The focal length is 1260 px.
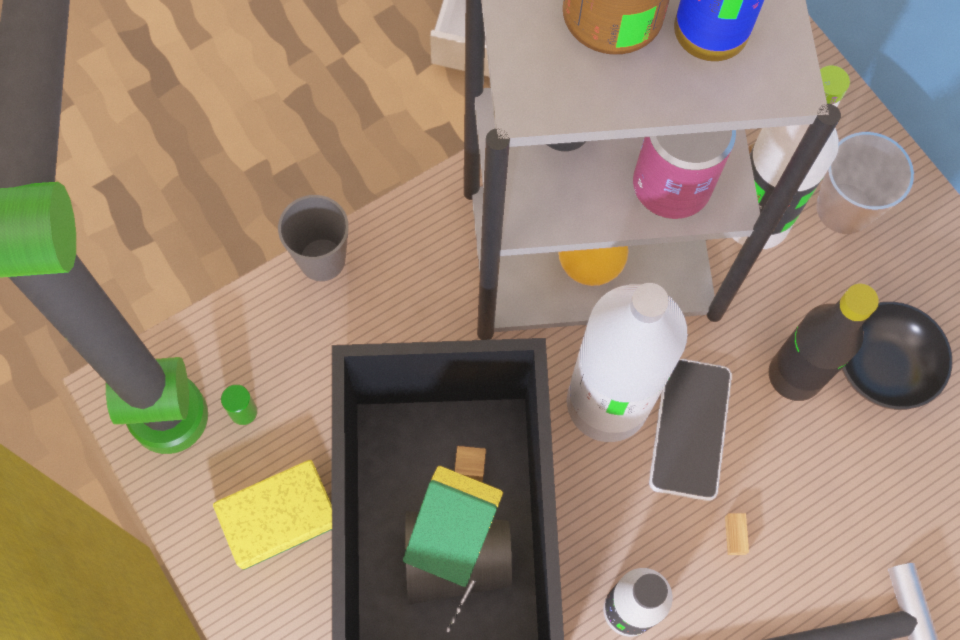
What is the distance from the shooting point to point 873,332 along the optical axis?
135.4 cm

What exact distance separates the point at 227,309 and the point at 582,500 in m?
0.432

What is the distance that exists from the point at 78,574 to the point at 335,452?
1.461 ft

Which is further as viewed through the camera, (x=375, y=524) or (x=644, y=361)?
(x=375, y=524)

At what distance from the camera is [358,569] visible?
1260 mm

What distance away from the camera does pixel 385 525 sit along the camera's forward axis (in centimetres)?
128.0

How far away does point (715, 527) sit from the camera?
4.225 feet

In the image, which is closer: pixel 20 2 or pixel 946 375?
pixel 20 2

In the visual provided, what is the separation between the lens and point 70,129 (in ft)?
7.666

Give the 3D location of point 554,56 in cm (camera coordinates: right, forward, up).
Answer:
(5.7, 95.6, 20.1)

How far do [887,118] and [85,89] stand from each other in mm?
1534

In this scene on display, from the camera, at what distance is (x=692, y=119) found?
94.0cm

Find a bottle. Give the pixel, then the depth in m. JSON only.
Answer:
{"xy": [625, 360], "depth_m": 1.085}

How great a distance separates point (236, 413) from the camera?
50.01 inches

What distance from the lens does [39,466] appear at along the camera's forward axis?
6.971 feet

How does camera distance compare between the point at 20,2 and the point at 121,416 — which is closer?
the point at 20,2

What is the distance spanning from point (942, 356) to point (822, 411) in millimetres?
139

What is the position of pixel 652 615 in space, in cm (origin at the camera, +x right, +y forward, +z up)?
(15.7, 114.1, -26.9)

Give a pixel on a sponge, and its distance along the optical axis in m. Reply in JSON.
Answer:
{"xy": [275, 514], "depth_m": 1.254}
